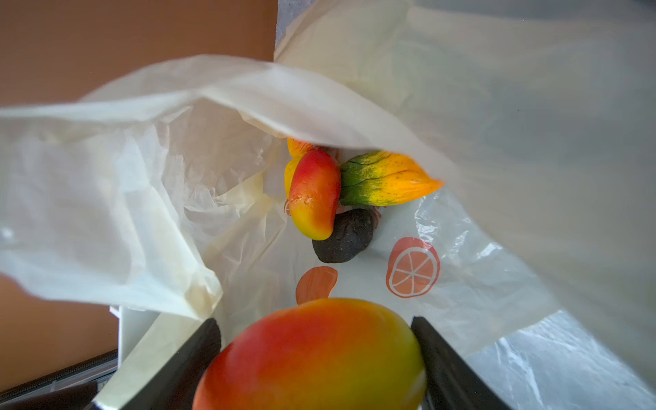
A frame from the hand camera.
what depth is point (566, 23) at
12.8 centimetres

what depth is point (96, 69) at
34.4 centimetres

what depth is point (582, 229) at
13.0 centimetres

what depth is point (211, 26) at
39.8 centimetres

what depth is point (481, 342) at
17.8 centimetres

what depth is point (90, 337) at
49.2 centimetres

